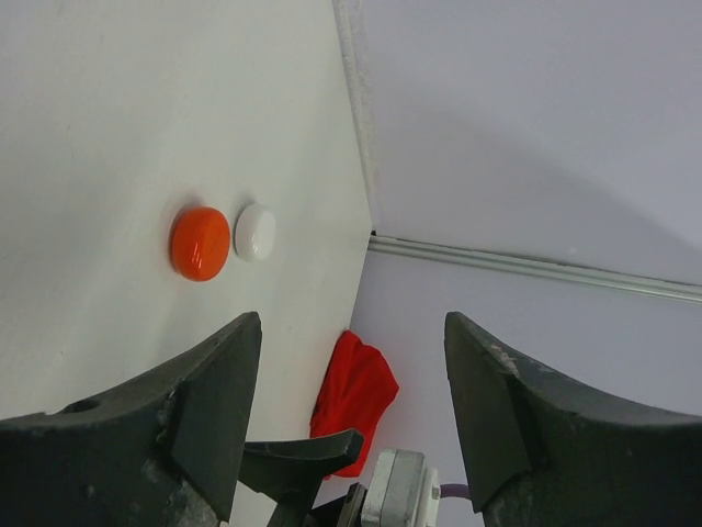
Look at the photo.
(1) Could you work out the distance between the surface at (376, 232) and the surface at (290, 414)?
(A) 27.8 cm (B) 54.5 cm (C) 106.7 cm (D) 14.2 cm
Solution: (B) 54.5 cm
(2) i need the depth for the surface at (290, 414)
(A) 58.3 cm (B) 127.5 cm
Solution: (A) 58.3 cm
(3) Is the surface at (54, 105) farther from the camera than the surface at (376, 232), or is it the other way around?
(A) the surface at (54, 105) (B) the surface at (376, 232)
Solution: (B) the surface at (376, 232)
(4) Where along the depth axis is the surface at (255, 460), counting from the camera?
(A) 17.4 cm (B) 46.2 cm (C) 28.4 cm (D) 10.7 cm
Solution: (C) 28.4 cm
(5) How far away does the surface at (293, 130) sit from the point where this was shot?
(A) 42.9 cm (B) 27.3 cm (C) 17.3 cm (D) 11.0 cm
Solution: (A) 42.9 cm
